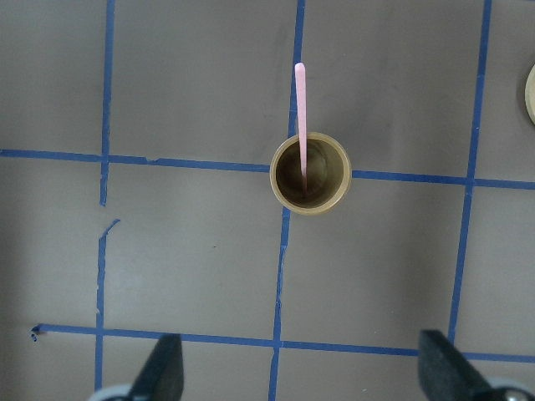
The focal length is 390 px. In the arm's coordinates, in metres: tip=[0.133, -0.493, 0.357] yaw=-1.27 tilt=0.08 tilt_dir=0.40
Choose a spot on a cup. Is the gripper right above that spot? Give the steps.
Cup: pixel (337, 184)
Going straight down, the gripper lands at: (281, 235)
Offset right in the picture: about 0.058 m
Offset up in the picture: about 0.066 m
Picture right, in the arm's axes = (cos(yaw), sin(yaw)) = (cos(-1.27), sin(-1.27)) = (0.296, -0.955)
Picture up, in the arm's axes = (-sin(yaw), cos(yaw)) = (0.955, 0.296)
Move = offset right * picture right + offset up * picture up = 0.058 * (0.296, -0.955) + 0.066 * (0.955, 0.296) = (0.080, -0.036) m
Target = tip + move = (0.133, -0.493) + (0.080, -0.036) = (0.213, -0.529) m
Distance to move = sqrt(0.080^2 + (-0.036)^2) = 0.088 m
Lined up (within 0.02 m)? 0.088 >= 0.02, so no
